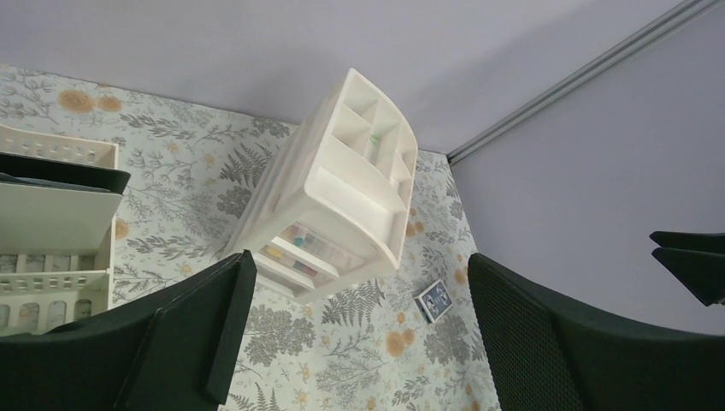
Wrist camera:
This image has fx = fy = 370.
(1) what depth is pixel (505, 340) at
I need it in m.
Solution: It's roughly 0.108 m from the lens.
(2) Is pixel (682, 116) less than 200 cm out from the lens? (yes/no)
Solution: yes
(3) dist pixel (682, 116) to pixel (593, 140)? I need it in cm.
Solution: About 16.0 cm, straight-line.
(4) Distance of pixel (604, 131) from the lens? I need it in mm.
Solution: About 830 mm.
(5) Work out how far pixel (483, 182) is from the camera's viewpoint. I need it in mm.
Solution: Approximately 1062 mm.
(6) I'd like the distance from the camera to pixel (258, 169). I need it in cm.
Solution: It's about 67.1 cm away.
